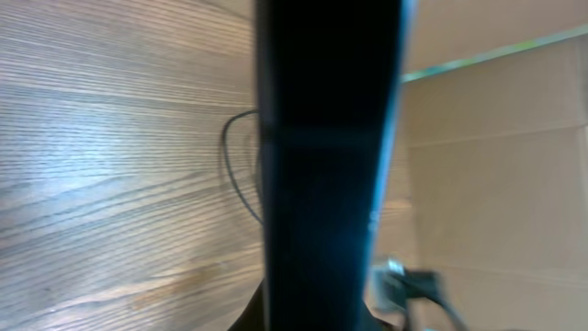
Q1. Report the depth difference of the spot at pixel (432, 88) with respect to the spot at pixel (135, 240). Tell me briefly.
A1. 59.7 centimeters behind.

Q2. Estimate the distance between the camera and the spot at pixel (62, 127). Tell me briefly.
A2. Close to 30.2 centimeters.

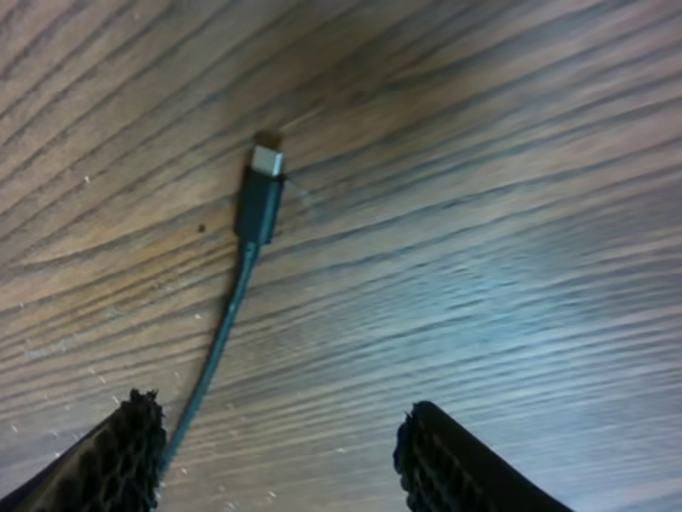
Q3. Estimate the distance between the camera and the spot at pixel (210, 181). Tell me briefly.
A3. Close to 13.1 centimeters.

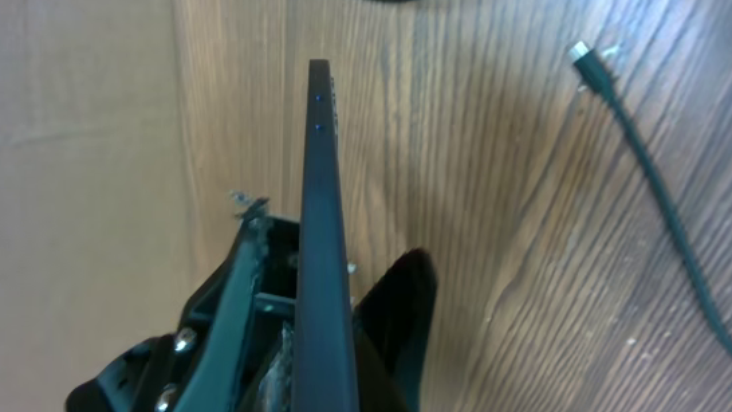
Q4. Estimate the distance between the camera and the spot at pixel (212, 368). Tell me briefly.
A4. Close to 10.9 centimeters.

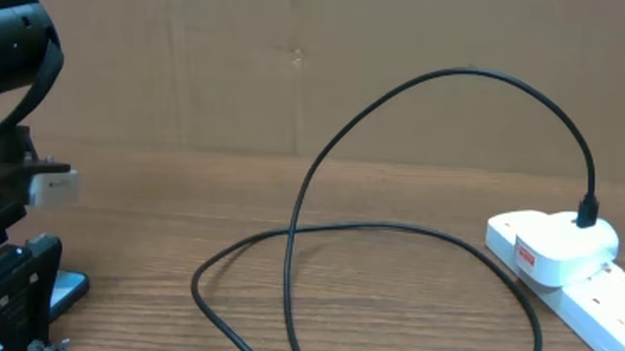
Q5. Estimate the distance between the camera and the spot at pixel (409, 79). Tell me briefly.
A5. Close to 59.0 centimeters.

